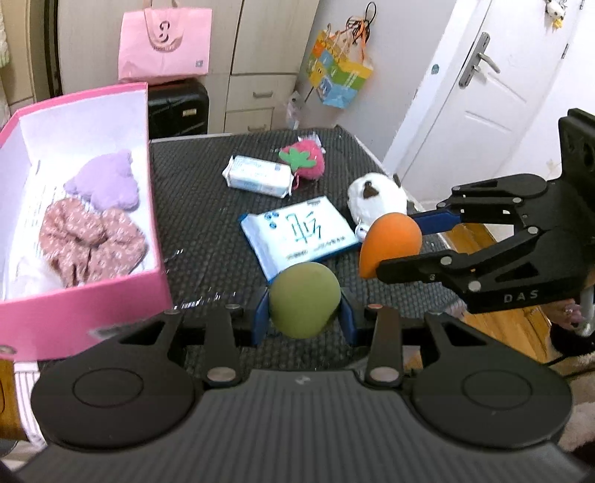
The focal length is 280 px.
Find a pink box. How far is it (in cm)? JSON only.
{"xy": [106, 129], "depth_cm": 28.6}
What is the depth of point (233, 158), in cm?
38.6
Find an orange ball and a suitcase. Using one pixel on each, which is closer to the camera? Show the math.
Orange ball: at (395, 235), depth: about 18.2 cm
Suitcase: at (178, 106), depth: about 76.7 cm
Comparison: 18.2 < 76.7
Closer: orange ball
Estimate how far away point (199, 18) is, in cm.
66.9
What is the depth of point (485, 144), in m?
1.02
